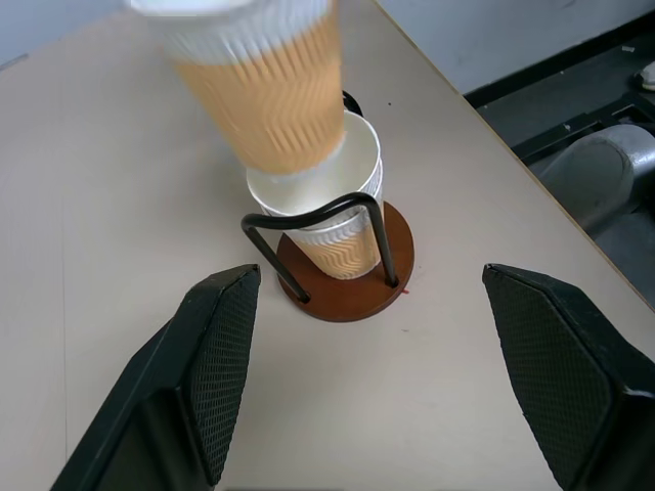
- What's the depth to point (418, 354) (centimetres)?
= 26.4
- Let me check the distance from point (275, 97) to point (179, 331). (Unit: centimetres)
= 9.9
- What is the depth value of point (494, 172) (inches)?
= 12.2
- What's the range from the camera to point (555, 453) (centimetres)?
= 7.3
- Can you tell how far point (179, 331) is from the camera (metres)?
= 0.069
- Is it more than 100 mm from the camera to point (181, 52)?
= Yes
